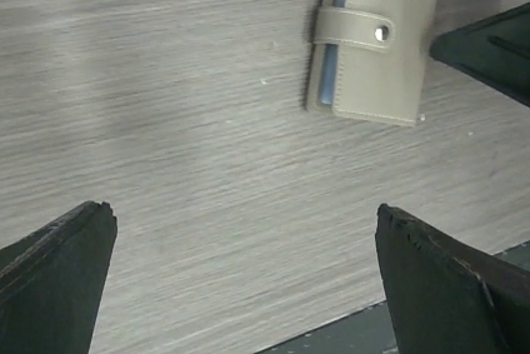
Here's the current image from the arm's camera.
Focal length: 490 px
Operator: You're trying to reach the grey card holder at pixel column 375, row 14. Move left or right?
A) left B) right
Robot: B
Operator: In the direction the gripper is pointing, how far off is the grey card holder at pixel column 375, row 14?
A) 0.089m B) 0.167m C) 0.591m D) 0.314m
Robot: B
